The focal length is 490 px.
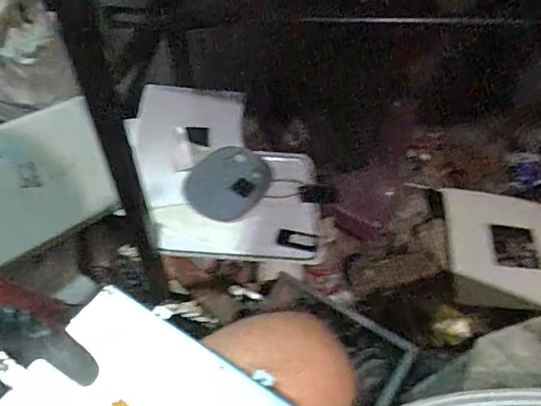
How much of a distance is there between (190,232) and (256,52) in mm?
345

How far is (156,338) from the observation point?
0.375 meters

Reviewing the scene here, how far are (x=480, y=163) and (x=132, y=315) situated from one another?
1.063 metres

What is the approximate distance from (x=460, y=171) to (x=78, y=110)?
0.906 m

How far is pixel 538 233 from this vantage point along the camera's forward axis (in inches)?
39.91

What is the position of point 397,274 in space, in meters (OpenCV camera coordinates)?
(0.252, 0.142, 0.982)

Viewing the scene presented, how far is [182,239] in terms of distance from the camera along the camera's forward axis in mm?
858

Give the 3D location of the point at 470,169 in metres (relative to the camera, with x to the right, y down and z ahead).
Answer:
(0.494, -0.084, 1.230)

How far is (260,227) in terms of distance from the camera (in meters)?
0.893

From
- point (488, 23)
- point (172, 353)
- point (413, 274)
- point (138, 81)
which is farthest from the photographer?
point (488, 23)

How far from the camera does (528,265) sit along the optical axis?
978mm

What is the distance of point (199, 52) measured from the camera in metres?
0.802

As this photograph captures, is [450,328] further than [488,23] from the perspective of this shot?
No

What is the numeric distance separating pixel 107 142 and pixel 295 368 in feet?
2.527

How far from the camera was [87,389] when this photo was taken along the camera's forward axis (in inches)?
14.18

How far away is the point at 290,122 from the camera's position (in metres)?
1.169

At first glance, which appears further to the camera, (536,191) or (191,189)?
(536,191)

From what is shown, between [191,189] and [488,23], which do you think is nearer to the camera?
[191,189]

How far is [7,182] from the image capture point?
2.530 feet

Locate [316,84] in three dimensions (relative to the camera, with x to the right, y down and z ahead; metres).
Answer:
(0.099, -0.256, 1.059)

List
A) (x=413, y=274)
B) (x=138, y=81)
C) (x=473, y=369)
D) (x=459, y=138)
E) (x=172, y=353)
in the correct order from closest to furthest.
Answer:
(x=172, y=353)
(x=473, y=369)
(x=138, y=81)
(x=413, y=274)
(x=459, y=138)

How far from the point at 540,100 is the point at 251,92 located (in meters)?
0.692

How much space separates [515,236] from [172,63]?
75.6 centimetres
